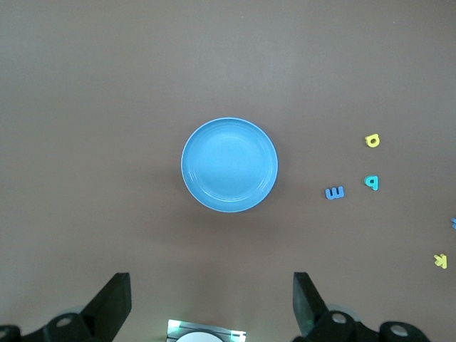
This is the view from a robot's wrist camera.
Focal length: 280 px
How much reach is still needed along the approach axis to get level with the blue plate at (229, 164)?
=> Around 42.6 centimeters forward.
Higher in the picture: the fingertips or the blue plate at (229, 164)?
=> In the picture, the blue plate at (229, 164) appears higher than the fingertips.
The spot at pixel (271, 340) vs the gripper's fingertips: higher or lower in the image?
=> In the image, the spot at pixel (271, 340) appears lower than the gripper's fingertips.
